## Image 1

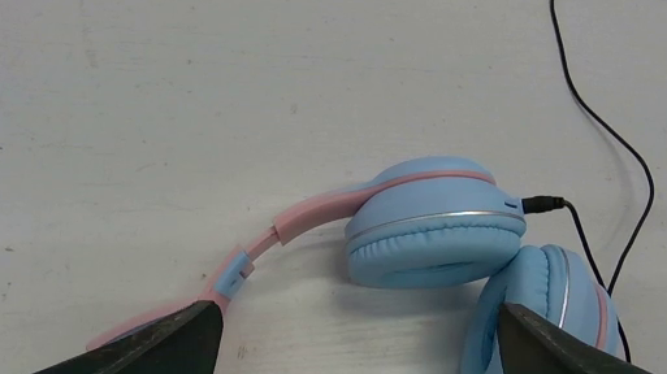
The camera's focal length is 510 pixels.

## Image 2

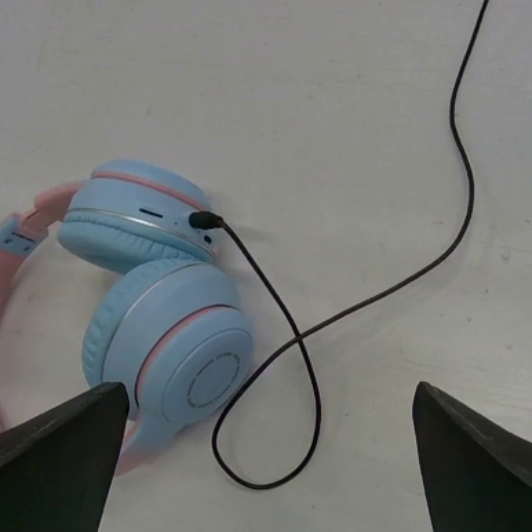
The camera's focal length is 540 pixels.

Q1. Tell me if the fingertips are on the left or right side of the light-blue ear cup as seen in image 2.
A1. right

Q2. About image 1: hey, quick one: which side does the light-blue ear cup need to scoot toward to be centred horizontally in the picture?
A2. left

